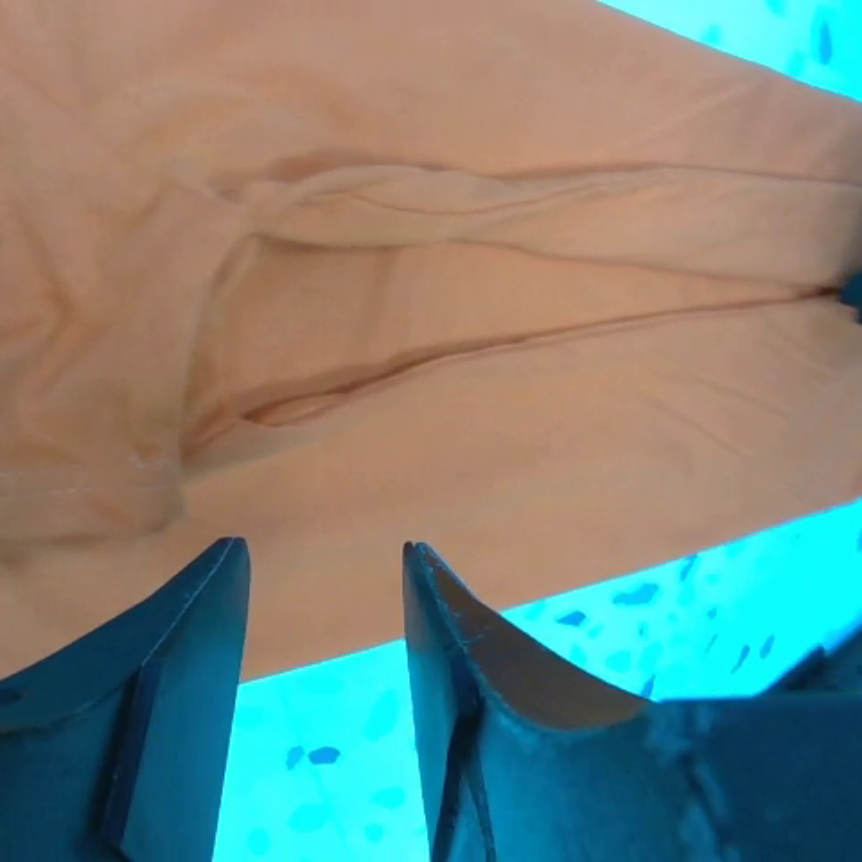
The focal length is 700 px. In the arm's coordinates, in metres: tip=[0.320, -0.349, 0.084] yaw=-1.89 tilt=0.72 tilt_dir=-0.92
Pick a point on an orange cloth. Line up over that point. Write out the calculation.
Orange cloth: at (327, 282)
Spot straight below the gripper: (231, 467)
Gap right in the image ≈ 0.033 m
Gap up in the image ≈ 0.052 m
Image right, in the arm's axes = (cos(yaw), sin(yaw)) = (cos(-1.89), sin(-1.89)) = (-0.314, -0.949)
Image up, in the arm's axes = (-sin(yaw), cos(yaw)) = (0.949, -0.314)
Move = gap right × image right + gap up × image up = 0.033 × (-0.314, -0.949) + 0.052 × (0.949, -0.314) = (0.039, -0.048) m
Target = tip + move = (0.320, -0.349) + (0.039, -0.048) = (0.359, -0.397) m
Length of the move = √(0.039² + (-0.048)²) = 0.062 m
Already lined up (within 0.02 m)? 0.062 ≥ 0.02, so no
